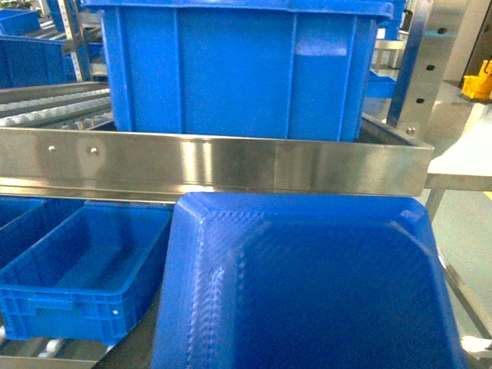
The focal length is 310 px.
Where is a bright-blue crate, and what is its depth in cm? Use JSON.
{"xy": [250, 68], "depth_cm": 36.1}
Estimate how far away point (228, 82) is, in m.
0.369
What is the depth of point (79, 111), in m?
0.762
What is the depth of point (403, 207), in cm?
8.2
